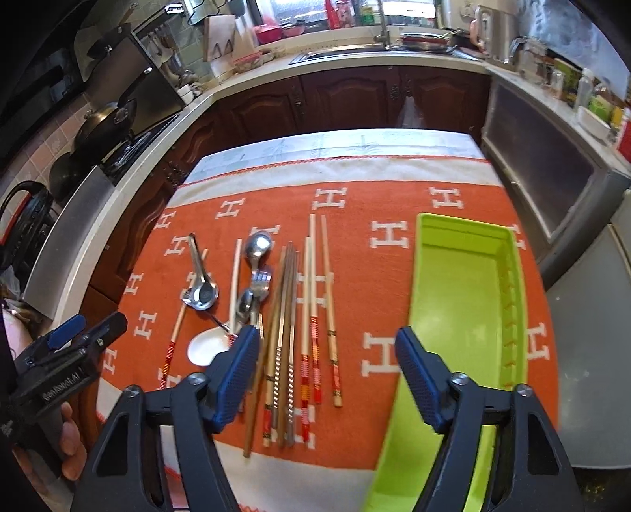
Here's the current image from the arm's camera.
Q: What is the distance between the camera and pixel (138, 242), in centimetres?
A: It's about 46.6cm away.
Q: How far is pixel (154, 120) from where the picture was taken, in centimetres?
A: Approximately 67.9cm.
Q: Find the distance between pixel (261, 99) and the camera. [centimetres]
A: 74.3cm or so.
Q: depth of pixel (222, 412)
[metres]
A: I'd say 0.063m.
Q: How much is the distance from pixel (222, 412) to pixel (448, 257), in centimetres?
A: Roughly 27.6cm.
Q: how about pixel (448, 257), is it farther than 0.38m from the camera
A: No
